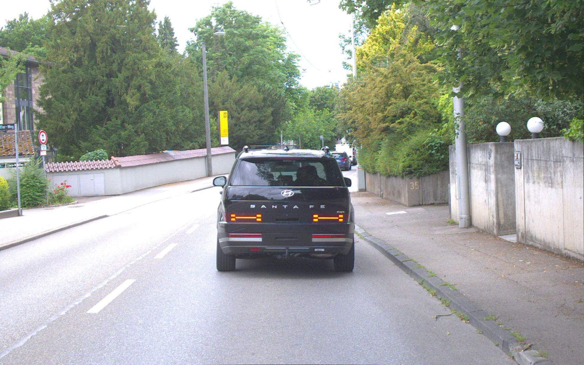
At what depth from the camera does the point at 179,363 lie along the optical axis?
819cm

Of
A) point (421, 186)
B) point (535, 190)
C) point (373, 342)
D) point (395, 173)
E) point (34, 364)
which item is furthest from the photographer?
point (395, 173)

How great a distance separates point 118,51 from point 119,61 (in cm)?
82

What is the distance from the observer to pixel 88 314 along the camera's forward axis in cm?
1092

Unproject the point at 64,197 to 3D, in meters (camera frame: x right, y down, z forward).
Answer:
(-9.60, 0.79, 44.33)

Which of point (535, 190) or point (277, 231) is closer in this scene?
point (277, 231)

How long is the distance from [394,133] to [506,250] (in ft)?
50.8

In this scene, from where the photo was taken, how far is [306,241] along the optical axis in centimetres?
1311

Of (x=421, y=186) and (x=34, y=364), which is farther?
(x=421, y=186)

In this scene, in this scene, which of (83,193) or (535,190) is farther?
(83,193)

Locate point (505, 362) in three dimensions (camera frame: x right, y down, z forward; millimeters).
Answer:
(1724, 1460, 8355)

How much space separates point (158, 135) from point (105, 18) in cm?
785

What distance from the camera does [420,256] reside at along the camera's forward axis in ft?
54.5

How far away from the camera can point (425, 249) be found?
1787cm

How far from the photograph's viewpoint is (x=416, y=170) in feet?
94.7

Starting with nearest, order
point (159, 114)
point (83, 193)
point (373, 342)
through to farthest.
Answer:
point (373, 342) → point (83, 193) → point (159, 114)

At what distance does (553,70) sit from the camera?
8254 mm

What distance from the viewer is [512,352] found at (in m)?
8.36

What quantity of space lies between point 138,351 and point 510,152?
10.2 metres

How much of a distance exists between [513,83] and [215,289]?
230 inches

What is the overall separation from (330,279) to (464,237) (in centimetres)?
586

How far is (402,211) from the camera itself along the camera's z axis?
1191 inches

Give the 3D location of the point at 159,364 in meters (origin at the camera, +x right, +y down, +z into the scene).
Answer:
(-1.03, 1.45, 8.23)
